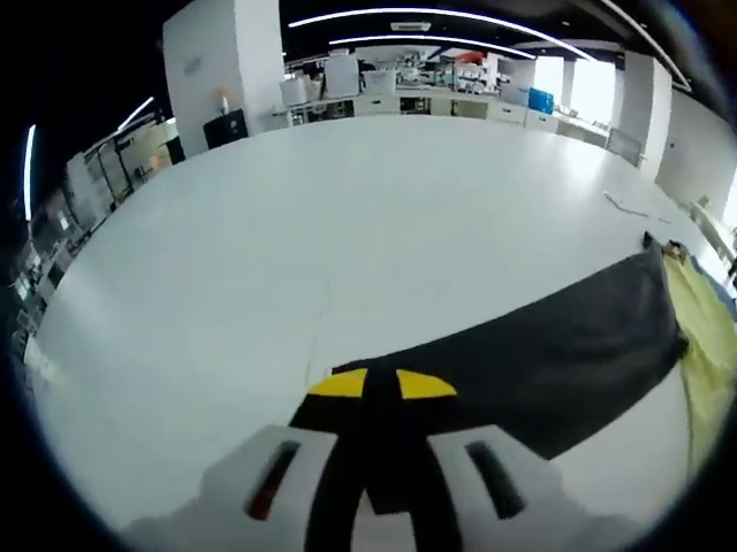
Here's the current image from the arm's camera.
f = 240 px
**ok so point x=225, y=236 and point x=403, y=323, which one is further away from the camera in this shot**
My answer is point x=225, y=236.

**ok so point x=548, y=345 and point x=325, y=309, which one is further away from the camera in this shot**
My answer is point x=325, y=309.

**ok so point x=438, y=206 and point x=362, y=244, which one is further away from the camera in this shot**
My answer is point x=438, y=206.

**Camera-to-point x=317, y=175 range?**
It's about 33.5 centimeters away.

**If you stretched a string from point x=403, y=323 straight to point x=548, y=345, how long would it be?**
That's roughly 9.6 centimeters.

